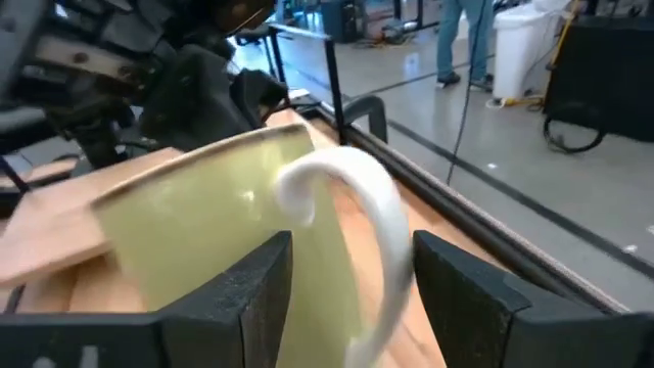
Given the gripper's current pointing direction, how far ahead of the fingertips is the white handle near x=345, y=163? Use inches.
That'd be 0.2 in.
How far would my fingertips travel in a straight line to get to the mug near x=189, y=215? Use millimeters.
Something like 56 mm.
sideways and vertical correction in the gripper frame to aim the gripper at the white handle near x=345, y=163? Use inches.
Go 0.1 in to the left and 1.0 in up.
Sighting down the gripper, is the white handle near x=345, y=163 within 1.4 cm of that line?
Nope.
